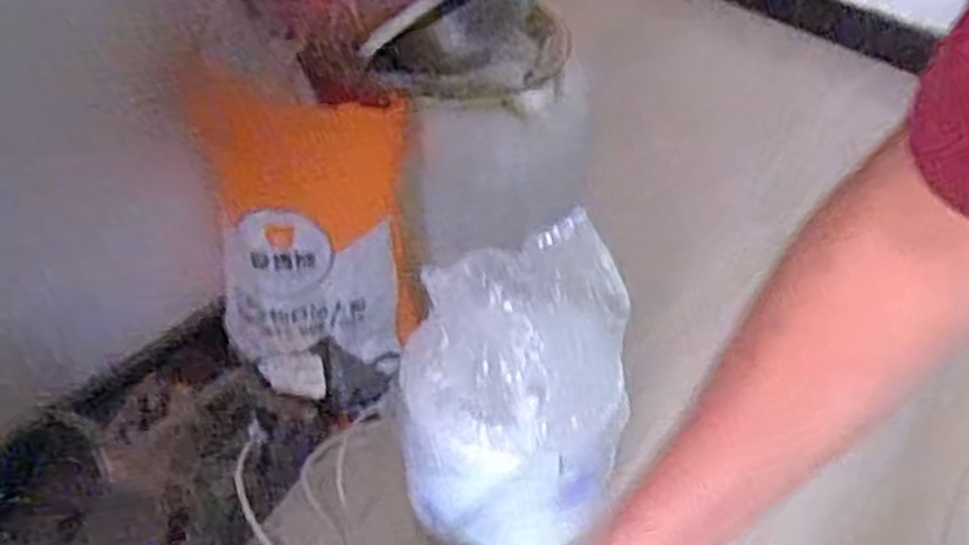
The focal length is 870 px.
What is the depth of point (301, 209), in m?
1.013
